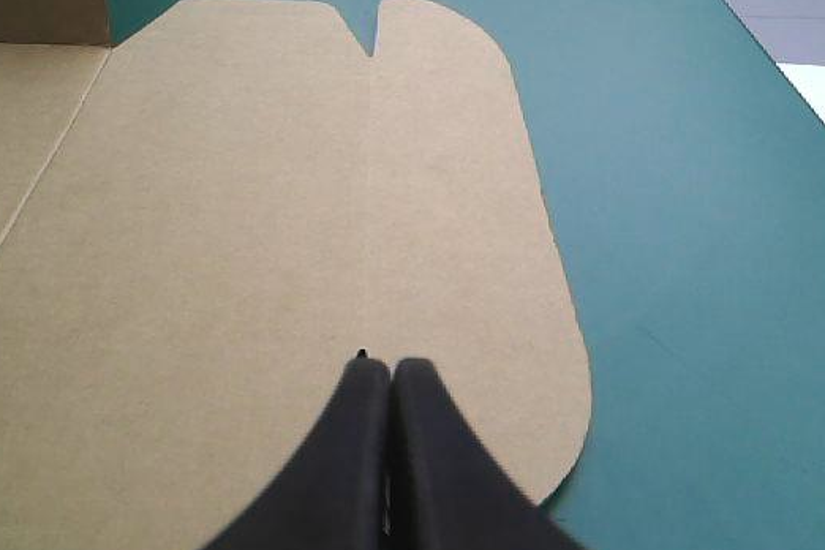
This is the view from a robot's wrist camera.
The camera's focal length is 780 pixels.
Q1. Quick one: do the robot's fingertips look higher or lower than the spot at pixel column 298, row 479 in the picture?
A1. Higher

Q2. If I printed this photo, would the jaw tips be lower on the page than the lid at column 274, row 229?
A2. Yes

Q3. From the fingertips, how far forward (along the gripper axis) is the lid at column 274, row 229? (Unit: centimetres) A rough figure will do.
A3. About 27 centimetres

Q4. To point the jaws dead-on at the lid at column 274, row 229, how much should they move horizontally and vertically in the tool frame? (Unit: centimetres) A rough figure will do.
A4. 6 centimetres to the left, 8 centimetres down

